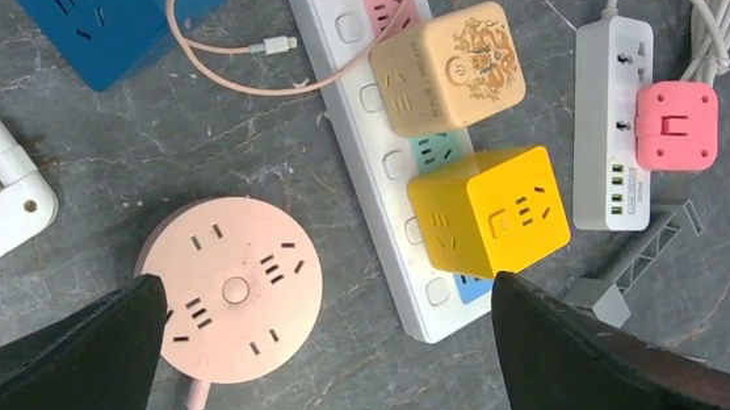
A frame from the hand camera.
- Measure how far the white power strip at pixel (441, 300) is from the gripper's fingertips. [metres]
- 0.221 metres
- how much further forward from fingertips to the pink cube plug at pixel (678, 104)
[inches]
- 9.6 inches
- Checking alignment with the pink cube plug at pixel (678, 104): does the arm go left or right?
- Right
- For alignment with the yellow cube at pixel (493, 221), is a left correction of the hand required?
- No
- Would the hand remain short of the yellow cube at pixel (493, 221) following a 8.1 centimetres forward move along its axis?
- Yes
